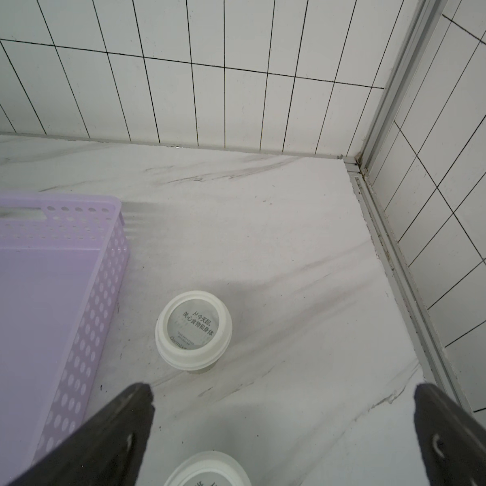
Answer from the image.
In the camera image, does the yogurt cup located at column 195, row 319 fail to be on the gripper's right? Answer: yes
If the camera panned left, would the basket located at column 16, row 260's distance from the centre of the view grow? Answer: no
